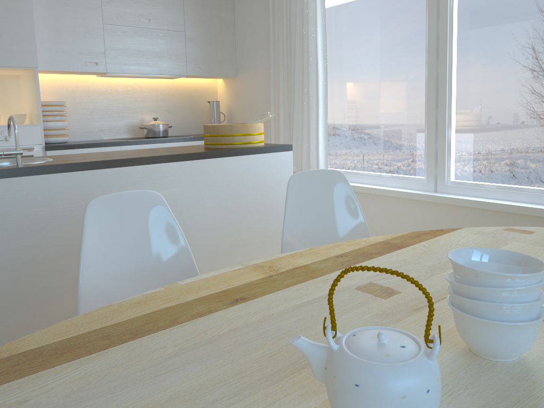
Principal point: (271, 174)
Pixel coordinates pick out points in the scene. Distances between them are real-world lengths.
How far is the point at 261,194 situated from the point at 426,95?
58.9 inches

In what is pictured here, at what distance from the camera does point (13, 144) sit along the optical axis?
11.7 ft

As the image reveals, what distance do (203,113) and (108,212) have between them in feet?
12.6

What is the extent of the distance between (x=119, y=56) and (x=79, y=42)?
0.35m

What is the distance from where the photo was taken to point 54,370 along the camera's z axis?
30.5 inches

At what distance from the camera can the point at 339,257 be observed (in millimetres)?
1330

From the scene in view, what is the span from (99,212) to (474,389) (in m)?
1.16

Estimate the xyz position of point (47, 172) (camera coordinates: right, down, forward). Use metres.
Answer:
(-0.97, -0.01, 2.02)

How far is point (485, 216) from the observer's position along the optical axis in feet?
10.1

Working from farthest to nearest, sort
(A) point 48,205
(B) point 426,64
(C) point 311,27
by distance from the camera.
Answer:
(C) point 311,27, (B) point 426,64, (A) point 48,205

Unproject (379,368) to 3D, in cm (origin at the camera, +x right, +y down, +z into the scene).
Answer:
(13, 23, 56)

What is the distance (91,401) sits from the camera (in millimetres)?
686

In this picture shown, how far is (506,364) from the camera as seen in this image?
0.75 meters

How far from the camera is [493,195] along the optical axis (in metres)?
3.07

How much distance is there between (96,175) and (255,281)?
128cm

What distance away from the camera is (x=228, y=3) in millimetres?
4875

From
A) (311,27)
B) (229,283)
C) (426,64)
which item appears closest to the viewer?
(229,283)

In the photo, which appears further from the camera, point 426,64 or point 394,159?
point 394,159

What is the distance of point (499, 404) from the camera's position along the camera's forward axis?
65 cm

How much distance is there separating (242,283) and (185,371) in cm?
40

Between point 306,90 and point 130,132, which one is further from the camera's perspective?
point 130,132

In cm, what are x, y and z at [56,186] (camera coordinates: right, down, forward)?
(-94, 5, 205)

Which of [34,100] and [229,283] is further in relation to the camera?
[34,100]
